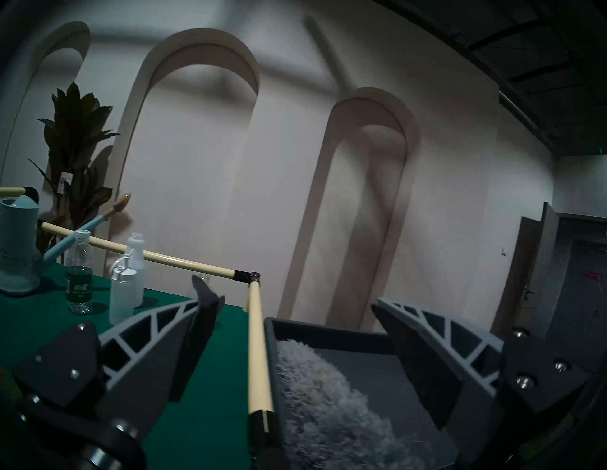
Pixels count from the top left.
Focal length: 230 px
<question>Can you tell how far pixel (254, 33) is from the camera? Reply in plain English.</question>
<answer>Somewhere near 1.38 metres.</answer>
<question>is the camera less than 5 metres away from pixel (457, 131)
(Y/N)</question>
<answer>Y</answer>
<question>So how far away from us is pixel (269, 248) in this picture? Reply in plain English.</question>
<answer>Roughly 1.58 metres.</answer>
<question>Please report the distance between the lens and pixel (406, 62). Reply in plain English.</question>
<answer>Maybe 1.66 metres.</answer>
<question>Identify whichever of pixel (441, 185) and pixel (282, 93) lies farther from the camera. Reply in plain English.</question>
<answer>That would be pixel (441, 185).</answer>
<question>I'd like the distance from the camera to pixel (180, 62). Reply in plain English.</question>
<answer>Somewhere near 1.47 metres.</answer>
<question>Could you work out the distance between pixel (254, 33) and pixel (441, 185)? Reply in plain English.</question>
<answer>Best guess: 1.85 metres.</answer>
